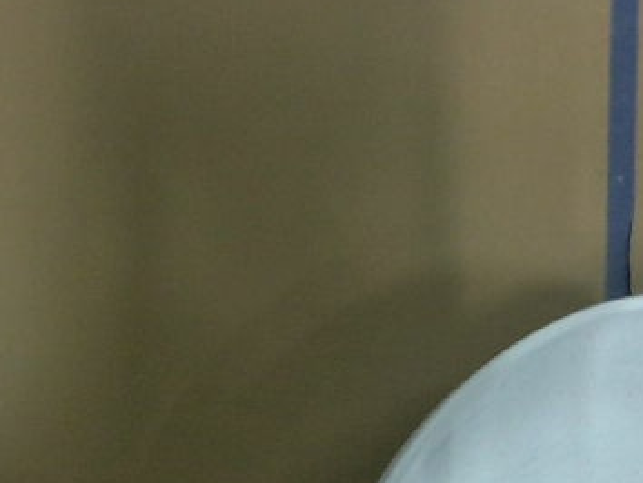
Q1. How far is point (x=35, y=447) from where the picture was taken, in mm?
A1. 171 millimetres

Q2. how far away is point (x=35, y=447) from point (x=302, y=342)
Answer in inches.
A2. 2.5 inches

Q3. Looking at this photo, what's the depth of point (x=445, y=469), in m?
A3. 0.209 metres

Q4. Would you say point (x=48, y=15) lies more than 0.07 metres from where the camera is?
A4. Yes

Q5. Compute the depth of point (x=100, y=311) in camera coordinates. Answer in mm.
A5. 179 millimetres

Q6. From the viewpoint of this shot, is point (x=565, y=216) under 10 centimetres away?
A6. No

